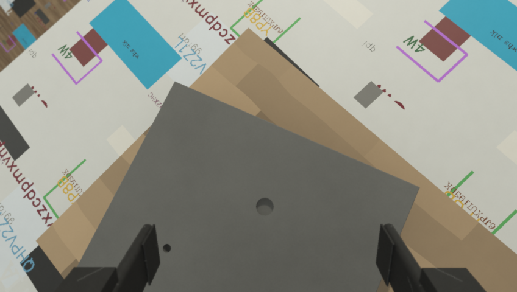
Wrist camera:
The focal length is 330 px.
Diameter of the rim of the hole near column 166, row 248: 0.6 cm
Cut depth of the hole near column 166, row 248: 0.6 cm
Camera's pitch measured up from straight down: 13°
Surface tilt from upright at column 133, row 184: 90°
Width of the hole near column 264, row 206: 1.1 cm
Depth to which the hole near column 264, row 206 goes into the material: 0.3 cm
